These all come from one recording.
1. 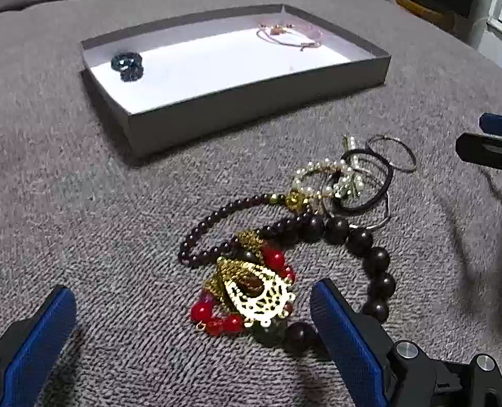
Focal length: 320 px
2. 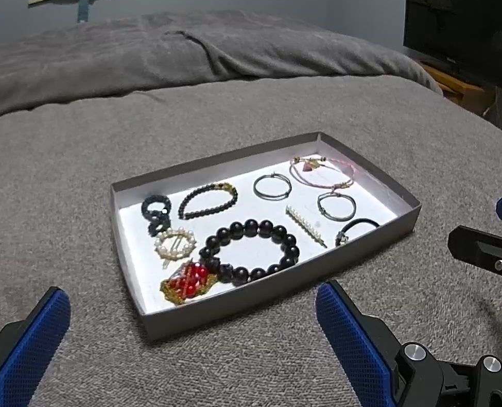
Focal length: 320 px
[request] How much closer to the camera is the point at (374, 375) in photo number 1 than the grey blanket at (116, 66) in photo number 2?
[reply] 59.5 cm.
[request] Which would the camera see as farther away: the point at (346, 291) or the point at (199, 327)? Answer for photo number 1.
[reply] The point at (346, 291).
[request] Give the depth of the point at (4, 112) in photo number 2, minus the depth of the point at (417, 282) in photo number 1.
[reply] 43.1 cm.
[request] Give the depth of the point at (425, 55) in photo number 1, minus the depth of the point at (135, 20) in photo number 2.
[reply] -59.8 cm.
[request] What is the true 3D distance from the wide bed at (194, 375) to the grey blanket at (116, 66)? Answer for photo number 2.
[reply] 71.0 cm.
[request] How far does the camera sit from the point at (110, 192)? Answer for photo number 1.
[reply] 18.1 cm.
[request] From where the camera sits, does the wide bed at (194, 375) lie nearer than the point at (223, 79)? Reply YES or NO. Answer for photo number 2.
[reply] YES.
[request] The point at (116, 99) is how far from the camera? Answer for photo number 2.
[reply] 64.4 cm.
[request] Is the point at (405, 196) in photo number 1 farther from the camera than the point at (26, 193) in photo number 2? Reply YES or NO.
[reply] NO.
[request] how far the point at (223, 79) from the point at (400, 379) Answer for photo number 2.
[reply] 77.1 cm.
